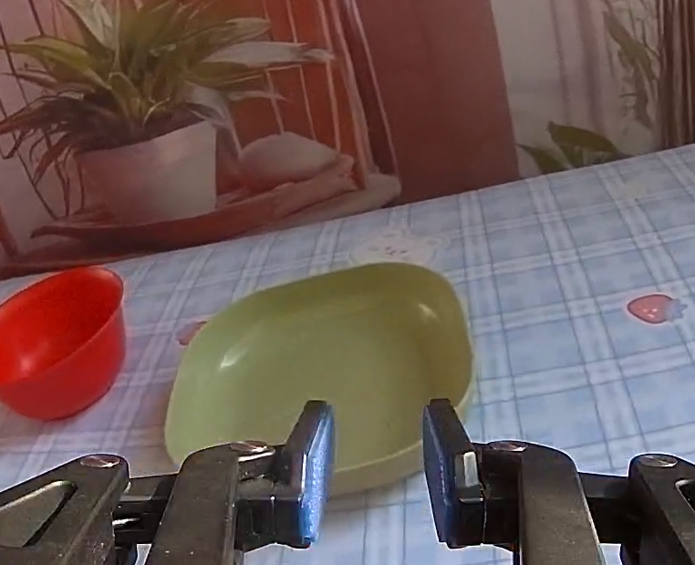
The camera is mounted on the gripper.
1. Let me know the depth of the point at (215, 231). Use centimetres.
The z-distance from the camera to the point at (215, 231) is 65.0 centimetres.
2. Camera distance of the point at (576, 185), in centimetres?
The estimated depth of the point at (576, 185) from the camera is 46.8 centimetres.
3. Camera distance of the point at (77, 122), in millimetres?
The point at (77, 122) appears at a camera distance of 597 millimetres.
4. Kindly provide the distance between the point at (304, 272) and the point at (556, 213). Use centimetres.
From the point at (304, 272) to the point at (556, 213) it is 17.6 centimetres.
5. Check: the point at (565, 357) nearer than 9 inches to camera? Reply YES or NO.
NO.
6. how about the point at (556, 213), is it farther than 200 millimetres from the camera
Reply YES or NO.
YES.
